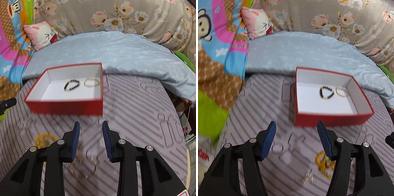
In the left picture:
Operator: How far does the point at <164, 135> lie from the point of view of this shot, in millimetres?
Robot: ~189 millimetres
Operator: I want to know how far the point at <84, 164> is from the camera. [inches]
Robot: ~6.5 inches
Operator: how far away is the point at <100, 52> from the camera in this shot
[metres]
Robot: ~0.485 metres
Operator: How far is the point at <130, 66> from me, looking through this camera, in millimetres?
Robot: ~371 millimetres
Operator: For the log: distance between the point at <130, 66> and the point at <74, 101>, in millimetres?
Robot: ~292 millimetres
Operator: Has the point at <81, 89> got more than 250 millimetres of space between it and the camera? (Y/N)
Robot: Y
